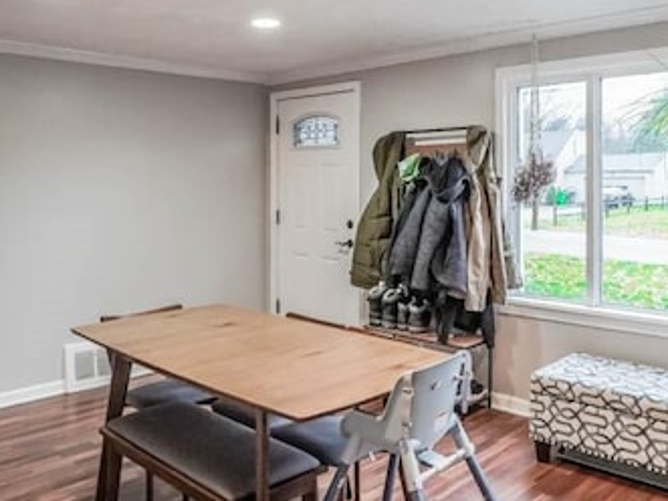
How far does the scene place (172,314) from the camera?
10.4 ft

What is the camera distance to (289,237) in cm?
536

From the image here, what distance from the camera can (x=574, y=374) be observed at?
324cm

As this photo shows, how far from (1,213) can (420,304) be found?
2624 mm

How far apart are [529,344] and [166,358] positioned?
92.2 inches

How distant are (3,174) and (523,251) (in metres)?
3.21

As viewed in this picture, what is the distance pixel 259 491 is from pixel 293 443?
49 centimetres

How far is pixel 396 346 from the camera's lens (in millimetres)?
2486

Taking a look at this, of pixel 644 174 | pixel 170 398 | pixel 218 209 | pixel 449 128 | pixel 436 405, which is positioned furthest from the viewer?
pixel 218 209

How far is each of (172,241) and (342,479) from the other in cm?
318

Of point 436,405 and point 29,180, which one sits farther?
point 29,180

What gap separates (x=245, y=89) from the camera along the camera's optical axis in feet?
17.5

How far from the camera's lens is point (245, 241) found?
17.8 ft

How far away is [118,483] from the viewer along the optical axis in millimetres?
2749

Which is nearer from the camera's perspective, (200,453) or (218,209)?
(200,453)

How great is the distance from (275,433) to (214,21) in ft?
7.19

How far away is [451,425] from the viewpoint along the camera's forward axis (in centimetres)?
210

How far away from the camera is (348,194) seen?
484 cm

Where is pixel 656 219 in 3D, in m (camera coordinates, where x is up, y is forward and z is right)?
(0.17, 3.42, 1.74)

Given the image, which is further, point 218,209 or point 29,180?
point 218,209

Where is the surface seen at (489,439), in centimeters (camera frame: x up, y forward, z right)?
(-103, 360, 86)

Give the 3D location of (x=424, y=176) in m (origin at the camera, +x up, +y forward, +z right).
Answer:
(0.45, 3.99, 0.56)

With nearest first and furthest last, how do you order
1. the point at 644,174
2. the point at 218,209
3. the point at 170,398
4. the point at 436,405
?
the point at 436,405, the point at 170,398, the point at 644,174, the point at 218,209
